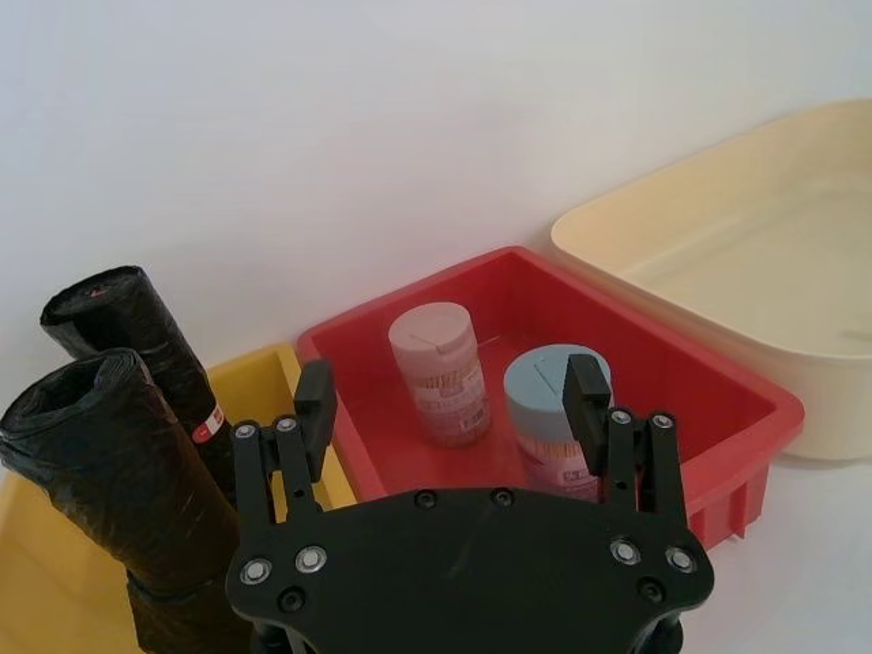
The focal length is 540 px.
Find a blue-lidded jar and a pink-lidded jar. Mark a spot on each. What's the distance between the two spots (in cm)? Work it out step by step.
Blue-lidded jar: at (545, 409), depth ≈ 23.9 cm
Pink-lidded jar: at (436, 368), depth ≈ 31.0 cm
Gap in the image plane ≈ 5.0 cm
Depth gap = 31.0 − 23.9 = 7.1 cm
Distance = √(gap in the image plane² + depth gap²) = √(5.0² + 7.1²) = 8.7 cm
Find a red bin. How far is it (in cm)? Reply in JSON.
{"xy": [736, 395], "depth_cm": 25.3}
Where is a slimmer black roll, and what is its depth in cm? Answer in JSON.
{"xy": [138, 327], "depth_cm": 25.8}
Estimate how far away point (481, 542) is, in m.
0.11
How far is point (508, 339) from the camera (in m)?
0.43
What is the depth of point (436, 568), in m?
0.10
